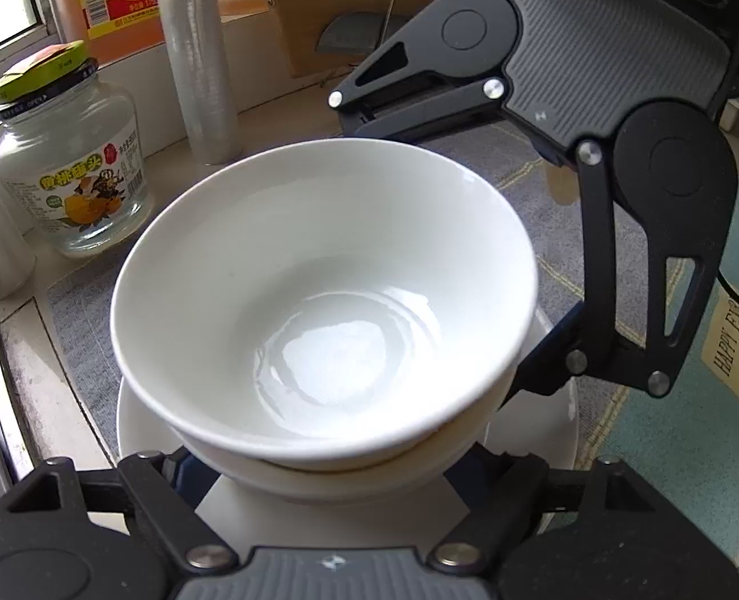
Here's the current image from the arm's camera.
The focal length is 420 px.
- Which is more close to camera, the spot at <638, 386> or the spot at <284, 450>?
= spot at <284, 450>
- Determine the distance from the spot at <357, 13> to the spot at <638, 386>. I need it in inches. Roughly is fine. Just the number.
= 16
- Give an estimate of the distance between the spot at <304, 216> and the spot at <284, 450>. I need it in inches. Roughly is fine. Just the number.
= 4
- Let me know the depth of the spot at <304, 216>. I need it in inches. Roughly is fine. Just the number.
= 6
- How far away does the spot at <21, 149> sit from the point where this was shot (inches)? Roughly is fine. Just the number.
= 7
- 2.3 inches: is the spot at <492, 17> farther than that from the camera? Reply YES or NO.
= YES.
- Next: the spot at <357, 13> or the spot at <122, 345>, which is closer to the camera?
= spot at <122, 345>
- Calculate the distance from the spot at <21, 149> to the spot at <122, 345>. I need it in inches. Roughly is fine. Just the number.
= 9
